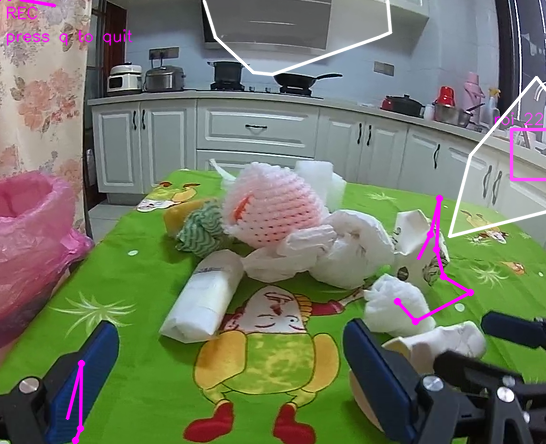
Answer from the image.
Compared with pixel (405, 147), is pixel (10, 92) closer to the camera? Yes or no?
yes
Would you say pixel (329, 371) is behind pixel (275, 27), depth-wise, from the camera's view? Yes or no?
no
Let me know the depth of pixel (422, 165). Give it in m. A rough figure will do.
1.5
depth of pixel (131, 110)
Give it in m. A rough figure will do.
1.7
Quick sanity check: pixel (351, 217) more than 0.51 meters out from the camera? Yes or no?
no
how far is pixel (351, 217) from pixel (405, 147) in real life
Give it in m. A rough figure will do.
1.7
